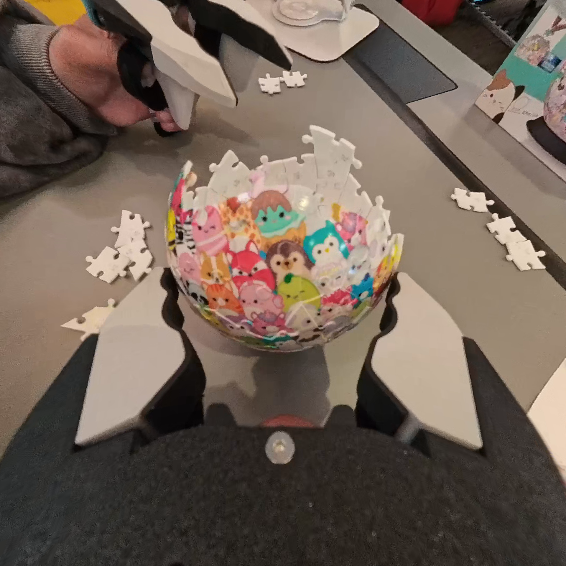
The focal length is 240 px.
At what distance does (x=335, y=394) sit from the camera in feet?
0.580

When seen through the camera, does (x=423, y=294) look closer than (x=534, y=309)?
Yes

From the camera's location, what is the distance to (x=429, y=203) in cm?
25.0

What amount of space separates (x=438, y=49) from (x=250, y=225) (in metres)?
0.509

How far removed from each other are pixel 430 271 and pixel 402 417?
0.641 feet

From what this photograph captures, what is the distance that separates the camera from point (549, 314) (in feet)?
0.677

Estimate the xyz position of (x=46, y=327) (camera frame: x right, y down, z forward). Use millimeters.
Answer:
(-186, 35, 187)

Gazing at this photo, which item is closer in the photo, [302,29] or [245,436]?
[245,436]

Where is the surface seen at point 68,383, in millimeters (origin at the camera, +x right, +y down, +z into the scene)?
(-58, 27, 64)

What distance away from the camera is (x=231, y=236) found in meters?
0.083

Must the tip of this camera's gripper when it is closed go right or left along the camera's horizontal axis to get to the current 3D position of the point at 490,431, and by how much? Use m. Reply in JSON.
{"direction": "right", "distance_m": 0.049}

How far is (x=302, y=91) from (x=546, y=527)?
0.403 metres

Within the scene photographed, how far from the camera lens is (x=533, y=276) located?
0.220 metres

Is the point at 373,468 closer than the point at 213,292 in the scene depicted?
Yes

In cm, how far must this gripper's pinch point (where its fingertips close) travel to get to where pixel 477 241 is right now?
21.3

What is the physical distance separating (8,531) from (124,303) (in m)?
0.064

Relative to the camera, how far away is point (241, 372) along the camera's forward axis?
0.592ft

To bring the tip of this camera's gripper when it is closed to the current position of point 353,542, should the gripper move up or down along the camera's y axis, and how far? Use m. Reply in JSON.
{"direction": "down", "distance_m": 0.052}

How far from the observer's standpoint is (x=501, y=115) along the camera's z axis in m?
0.294

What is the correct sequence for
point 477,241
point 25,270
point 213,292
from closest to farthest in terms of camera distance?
point 213,292 → point 25,270 → point 477,241

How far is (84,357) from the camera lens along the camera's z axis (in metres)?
0.072

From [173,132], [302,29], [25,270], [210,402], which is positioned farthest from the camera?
[302,29]

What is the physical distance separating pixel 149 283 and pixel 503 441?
0.125m

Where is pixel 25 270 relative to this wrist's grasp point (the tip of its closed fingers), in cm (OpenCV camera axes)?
(-22.1, -0.1, 6.2)

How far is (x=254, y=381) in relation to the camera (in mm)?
178

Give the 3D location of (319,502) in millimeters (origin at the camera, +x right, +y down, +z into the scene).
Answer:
(6, 39, 42)

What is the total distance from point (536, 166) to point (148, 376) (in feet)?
1.392
